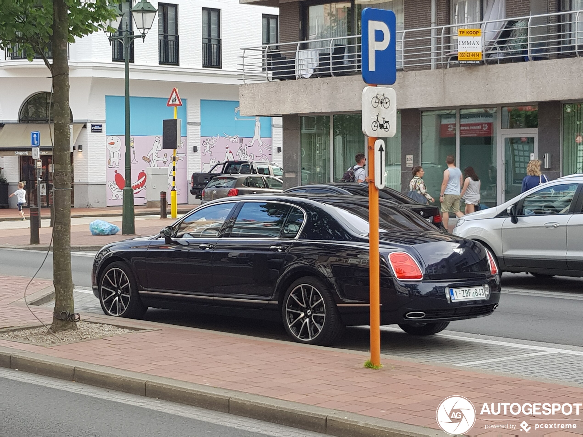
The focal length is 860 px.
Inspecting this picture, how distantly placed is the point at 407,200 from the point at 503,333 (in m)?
6.59

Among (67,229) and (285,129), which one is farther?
(285,129)

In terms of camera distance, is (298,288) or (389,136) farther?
(298,288)

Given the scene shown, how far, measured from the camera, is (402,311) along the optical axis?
8156 millimetres

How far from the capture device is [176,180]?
4350 cm

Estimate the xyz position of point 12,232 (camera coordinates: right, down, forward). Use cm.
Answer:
(-903, 44, 2781)

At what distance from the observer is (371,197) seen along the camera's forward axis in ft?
23.2

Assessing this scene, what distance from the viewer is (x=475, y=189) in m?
20.6

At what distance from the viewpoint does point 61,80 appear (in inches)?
360

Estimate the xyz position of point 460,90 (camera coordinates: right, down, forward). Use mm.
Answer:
(4474, -3385, 22703)

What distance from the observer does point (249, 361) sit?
754cm

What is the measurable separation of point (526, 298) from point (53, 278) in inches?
277

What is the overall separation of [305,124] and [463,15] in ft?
20.1

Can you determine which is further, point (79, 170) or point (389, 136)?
point (79, 170)

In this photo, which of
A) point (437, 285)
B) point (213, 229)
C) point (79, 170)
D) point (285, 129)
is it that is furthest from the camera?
point (79, 170)

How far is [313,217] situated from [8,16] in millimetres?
3955

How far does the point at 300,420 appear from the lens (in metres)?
5.84

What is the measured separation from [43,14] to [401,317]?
499cm

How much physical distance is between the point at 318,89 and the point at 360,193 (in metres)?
10.3

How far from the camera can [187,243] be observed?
984cm

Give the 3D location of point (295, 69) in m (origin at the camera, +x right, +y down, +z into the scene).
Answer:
(0.11, -4.60, 26.55)

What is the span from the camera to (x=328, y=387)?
21.5ft

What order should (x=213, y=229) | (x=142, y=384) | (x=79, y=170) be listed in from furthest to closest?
(x=79, y=170) > (x=213, y=229) > (x=142, y=384)
